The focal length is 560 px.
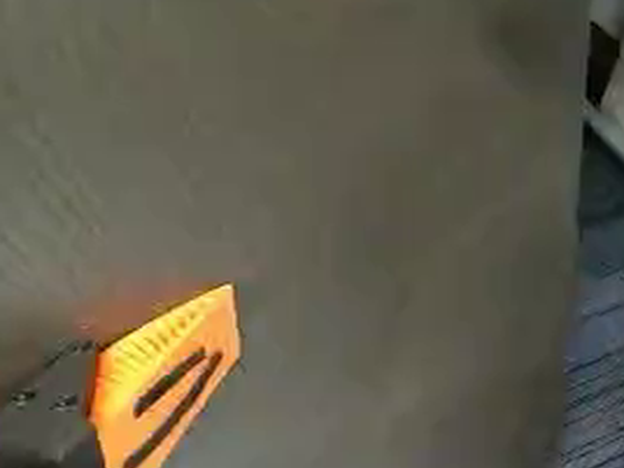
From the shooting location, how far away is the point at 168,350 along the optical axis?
0.527ft

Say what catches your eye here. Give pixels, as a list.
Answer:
- door [133, 10]

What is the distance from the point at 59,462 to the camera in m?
0.126

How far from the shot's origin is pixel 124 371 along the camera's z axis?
15.0 centimetres

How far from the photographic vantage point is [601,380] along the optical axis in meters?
0.957

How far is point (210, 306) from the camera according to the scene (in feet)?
0.596

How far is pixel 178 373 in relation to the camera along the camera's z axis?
16.8 cm

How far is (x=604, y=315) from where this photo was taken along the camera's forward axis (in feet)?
3.387
